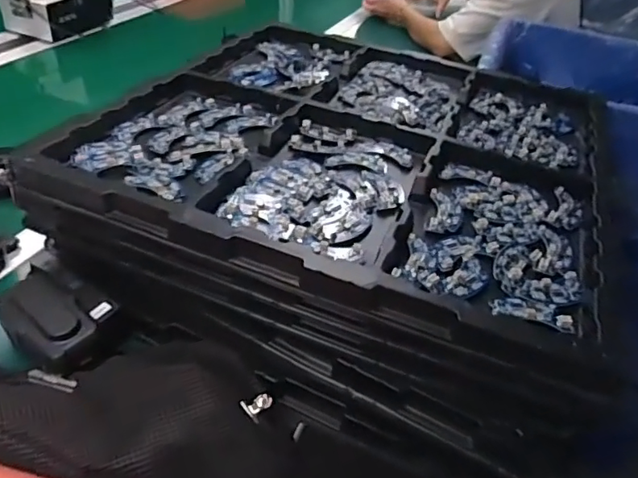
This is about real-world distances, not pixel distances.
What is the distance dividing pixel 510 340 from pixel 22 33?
1.119 m

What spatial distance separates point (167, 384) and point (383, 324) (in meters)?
0.183

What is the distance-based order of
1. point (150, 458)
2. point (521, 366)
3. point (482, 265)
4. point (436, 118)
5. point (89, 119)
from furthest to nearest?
point (436, 118) → point (89, 119) → point (482, 265) → point (150, 458) → point (521, 366)

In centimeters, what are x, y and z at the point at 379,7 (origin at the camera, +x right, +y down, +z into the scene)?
(16.0, -61.1, 134.4)

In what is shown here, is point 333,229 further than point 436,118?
No

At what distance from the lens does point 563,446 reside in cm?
39.0

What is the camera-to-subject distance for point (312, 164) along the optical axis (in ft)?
1.755

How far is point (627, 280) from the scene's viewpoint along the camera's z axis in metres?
0.919

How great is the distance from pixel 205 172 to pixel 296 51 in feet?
1.180

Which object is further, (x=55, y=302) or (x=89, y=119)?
(x=89, y=119)

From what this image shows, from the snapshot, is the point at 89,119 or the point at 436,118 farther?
the point at 436,118

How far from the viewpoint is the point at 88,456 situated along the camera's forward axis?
39.0cm

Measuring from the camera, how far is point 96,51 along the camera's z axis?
1155mm

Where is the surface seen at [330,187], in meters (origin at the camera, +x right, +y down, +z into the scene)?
(0.012, -0.051, 0.510)

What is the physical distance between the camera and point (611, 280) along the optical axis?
0.940 meters

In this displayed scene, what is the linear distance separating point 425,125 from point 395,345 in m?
0.315

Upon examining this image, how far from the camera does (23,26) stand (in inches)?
41.43

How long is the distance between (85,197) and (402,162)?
309 mm

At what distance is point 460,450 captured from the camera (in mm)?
403

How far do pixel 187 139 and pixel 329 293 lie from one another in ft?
0.841

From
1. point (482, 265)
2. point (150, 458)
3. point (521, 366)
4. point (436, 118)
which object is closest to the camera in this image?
point (521, 366)

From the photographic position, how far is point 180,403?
16.97 inches

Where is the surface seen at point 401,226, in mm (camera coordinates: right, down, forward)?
(70, -11, 444)
